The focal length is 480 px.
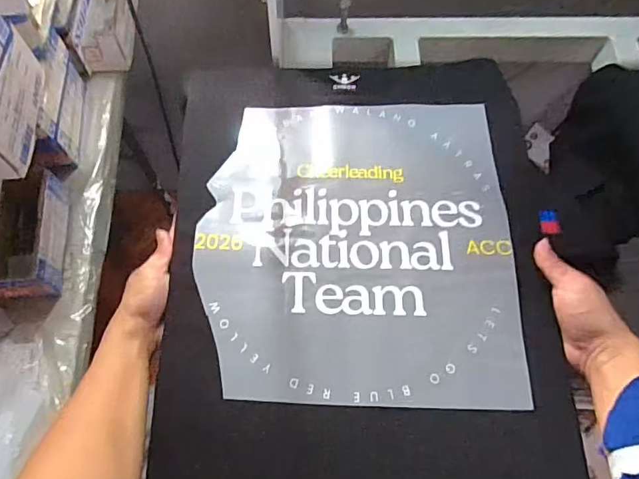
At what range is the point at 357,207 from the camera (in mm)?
553

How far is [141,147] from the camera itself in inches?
46.09

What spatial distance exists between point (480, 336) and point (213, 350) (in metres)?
0.276

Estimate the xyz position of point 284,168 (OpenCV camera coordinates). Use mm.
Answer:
(-42, -85, 567)

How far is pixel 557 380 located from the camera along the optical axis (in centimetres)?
49.3

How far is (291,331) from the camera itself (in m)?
0.500

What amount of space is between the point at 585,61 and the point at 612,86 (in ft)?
0.727

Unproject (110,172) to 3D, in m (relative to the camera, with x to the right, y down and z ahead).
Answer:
(-0.332, -0.106, 0.734)

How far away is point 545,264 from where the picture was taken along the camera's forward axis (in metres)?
0.511

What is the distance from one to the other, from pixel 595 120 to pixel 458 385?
1.471 feet

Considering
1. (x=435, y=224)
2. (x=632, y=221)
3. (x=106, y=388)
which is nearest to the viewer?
(x=106, y=388)

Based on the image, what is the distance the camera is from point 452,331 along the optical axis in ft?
1.663

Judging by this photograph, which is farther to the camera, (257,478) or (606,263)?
(606,263)

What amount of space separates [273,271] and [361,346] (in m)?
0.122

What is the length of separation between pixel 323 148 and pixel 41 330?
45.2 centimetres

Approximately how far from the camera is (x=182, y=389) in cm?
46.9

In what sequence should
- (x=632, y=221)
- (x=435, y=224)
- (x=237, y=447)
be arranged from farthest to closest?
(x=632, y=221) → (x=435, y=224) → (x=237, y=447)

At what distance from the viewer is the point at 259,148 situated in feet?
1.890

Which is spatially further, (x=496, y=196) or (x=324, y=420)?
(x=496, y=196)

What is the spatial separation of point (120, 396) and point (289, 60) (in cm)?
57.9

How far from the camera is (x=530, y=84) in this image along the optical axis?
3.030ft

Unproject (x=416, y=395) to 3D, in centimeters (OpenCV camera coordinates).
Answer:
(9.5, 15.4, 48.0)
